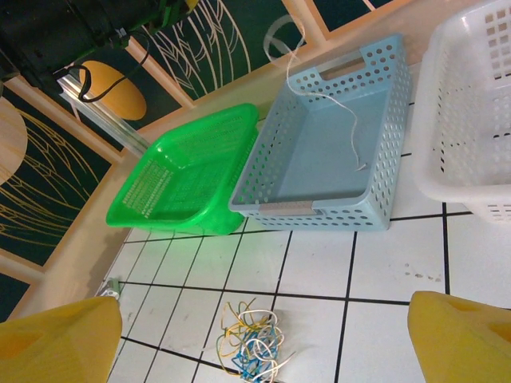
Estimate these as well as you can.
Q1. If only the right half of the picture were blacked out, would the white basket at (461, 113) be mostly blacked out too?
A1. yes

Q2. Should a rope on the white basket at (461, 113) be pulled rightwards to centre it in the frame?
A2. no

